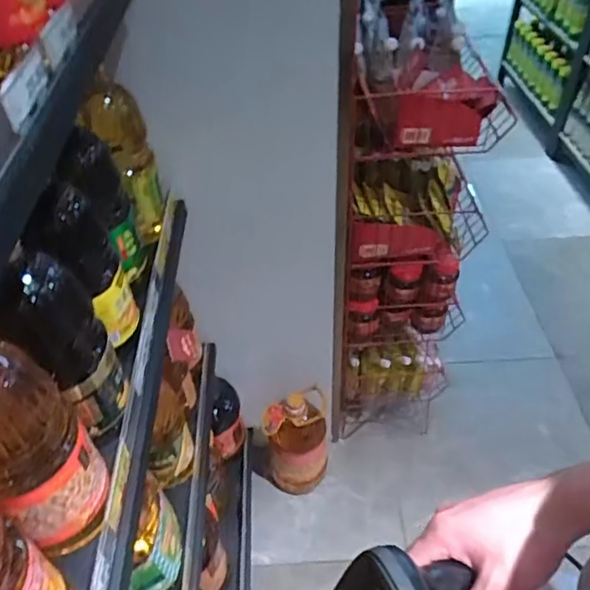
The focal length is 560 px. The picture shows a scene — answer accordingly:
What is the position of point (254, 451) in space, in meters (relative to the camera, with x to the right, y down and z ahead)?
(-0.112, 0.428, 1.535)

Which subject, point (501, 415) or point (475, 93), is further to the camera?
point (501, 415)

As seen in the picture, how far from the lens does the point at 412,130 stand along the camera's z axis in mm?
944

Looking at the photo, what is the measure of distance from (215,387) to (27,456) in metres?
0.794

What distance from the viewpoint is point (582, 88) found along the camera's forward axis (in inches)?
80.87

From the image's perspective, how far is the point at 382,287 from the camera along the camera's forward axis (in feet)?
4.036

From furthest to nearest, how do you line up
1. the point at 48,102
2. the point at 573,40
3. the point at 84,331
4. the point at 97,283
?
the point at 573,40
the point at 97,283
the point at 84,331
the point at 48,102

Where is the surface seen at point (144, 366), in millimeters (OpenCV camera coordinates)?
(-193, 91, 718)

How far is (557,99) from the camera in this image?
228.3 centimetres

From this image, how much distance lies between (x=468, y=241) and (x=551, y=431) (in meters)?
0.761

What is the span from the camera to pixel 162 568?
0.835m

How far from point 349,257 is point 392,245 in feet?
0.305

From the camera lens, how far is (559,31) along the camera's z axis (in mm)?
2128

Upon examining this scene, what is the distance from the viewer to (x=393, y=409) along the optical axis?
1695mm

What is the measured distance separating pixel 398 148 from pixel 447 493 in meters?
1.015

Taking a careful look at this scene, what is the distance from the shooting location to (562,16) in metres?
2.057

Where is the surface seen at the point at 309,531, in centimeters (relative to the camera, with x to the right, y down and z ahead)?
(3.9, 64.6, 153.2)

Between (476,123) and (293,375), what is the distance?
0.767 m

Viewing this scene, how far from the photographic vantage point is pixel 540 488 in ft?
1.246

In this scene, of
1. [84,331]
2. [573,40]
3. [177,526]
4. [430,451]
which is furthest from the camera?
[573,40]

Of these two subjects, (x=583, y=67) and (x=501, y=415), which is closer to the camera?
(x=501, y=415)

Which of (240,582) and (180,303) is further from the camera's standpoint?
(240,582)

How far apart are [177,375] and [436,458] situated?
0.900 metres
